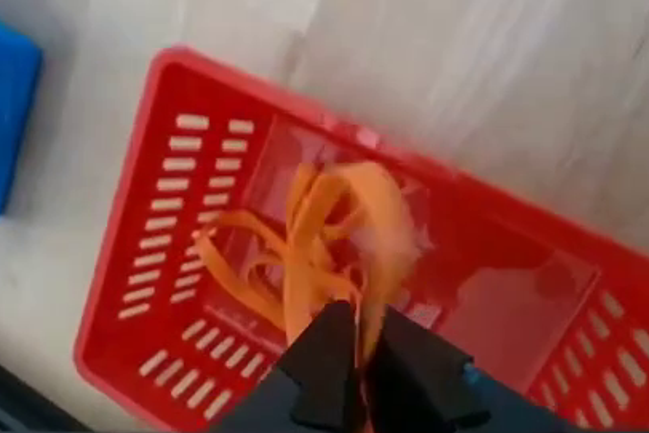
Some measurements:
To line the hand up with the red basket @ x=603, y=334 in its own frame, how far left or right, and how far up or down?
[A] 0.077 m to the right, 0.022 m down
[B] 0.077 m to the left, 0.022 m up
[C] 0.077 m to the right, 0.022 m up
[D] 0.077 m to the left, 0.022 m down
A
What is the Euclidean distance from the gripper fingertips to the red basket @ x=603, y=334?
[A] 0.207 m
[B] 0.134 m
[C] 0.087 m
C
